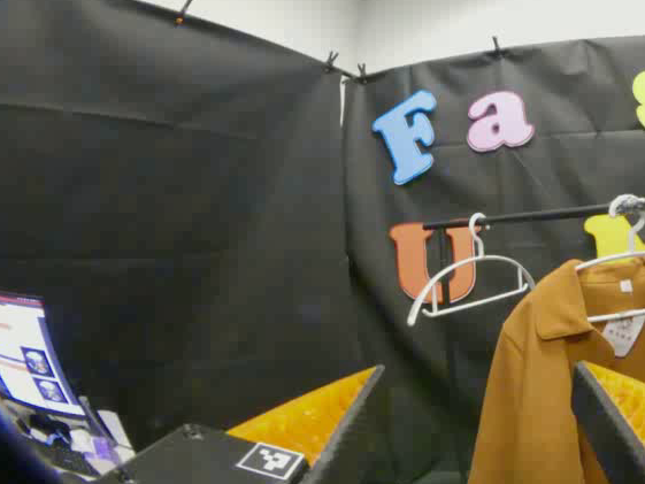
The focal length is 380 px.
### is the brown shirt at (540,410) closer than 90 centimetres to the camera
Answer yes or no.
yes

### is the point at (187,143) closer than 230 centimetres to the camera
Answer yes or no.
yes

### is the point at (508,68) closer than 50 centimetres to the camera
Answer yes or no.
no

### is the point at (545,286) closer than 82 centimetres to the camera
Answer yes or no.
yes

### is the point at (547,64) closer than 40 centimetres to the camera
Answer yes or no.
no

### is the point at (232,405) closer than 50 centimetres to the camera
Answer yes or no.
no

